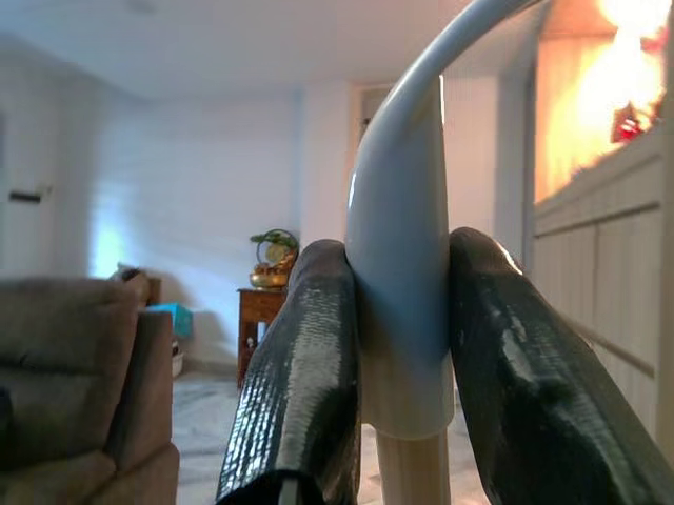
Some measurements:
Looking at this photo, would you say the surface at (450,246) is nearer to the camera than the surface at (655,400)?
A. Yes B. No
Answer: A
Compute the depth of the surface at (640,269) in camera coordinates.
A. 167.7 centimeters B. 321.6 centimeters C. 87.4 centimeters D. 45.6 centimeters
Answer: C
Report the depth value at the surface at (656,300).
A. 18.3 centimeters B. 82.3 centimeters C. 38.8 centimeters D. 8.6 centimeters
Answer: B
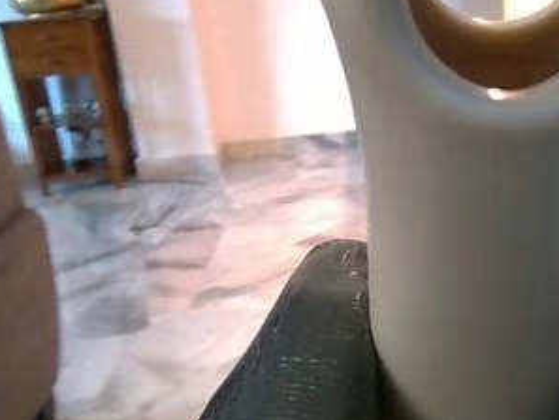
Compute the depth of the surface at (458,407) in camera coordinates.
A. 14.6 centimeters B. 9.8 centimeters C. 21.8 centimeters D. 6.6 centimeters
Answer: D
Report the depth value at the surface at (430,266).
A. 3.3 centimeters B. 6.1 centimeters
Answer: B
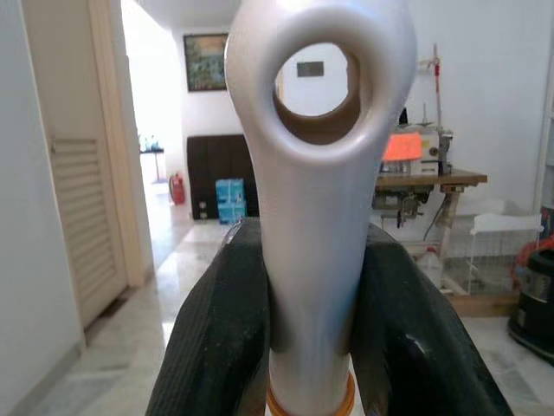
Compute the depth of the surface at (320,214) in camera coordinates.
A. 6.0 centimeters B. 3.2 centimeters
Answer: A
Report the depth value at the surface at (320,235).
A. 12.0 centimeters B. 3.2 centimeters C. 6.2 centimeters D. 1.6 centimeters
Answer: C
